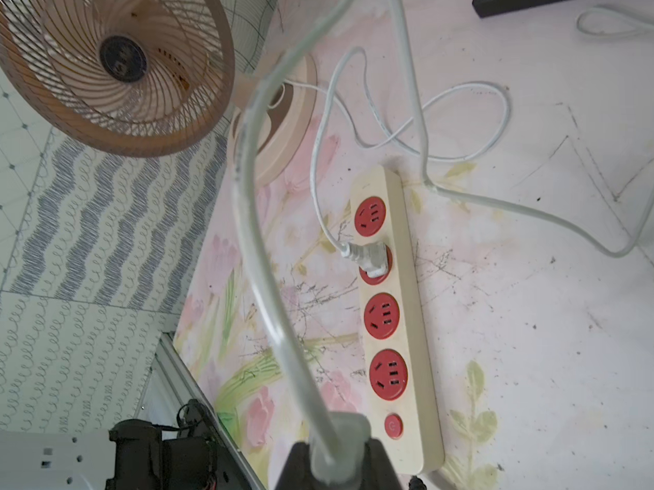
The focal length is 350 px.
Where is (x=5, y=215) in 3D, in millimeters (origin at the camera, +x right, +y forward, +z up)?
(-480, 529, 39)

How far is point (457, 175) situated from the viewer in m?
0.31

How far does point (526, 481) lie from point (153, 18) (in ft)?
1.71

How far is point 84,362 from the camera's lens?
63.5 centimetres

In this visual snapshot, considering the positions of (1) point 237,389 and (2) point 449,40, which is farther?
(1) point 237,389

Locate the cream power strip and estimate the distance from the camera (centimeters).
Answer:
(411, 332), 28.1 centimeters

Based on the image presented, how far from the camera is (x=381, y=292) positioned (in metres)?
0.30

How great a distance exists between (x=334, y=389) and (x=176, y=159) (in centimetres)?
51.3

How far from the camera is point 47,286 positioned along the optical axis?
0.58 m

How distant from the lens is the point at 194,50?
1.370ft

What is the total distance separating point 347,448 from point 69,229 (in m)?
0.67

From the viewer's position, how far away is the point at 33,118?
53.0cm

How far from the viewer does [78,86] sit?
1.302 ft

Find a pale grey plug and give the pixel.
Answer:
[343, 427]

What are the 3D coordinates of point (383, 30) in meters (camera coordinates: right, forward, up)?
(0.069, 0.430, 0.242)

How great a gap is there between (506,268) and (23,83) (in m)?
0.51

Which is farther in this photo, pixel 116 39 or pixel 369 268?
pixel 116 39

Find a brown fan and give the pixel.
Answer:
[110, 59]

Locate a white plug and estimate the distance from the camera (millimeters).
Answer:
[371, 255], 291 millimeters

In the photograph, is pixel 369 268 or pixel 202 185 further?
pixel 202 185

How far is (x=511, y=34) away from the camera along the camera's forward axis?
0.30 m
